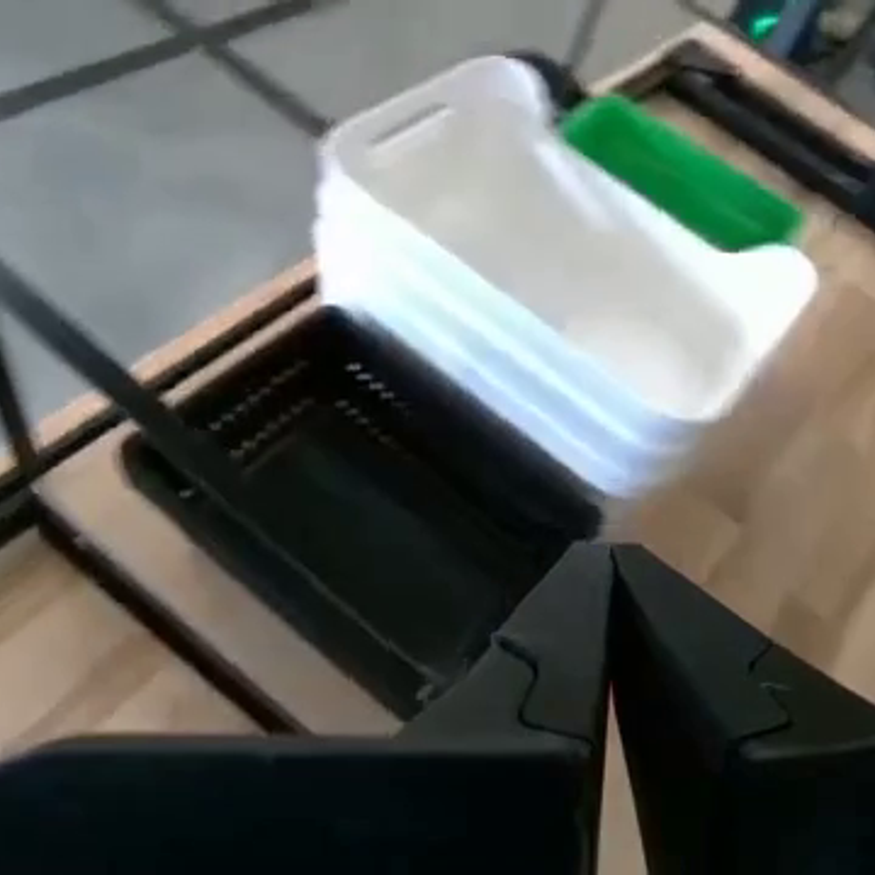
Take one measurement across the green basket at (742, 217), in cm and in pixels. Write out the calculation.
Physical size ≈ 16.3 cm
Edge pixels: (574, 110), (781, 242)
Apparent size = sqrt((781 - 574)^2 + (242 - 110)^2) = 246 px
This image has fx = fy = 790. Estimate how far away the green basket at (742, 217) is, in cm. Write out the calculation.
Depth = focal length * physical size / apparent size = 790 * 16.3 / 246 = 52.3 cm
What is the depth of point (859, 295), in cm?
66.4
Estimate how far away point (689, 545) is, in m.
0.471
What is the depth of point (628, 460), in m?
0.313
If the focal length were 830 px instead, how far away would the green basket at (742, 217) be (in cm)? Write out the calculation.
Depth = focal length * physical size / apparent size = 830 * 16.3 / 246 = 55.0 cm
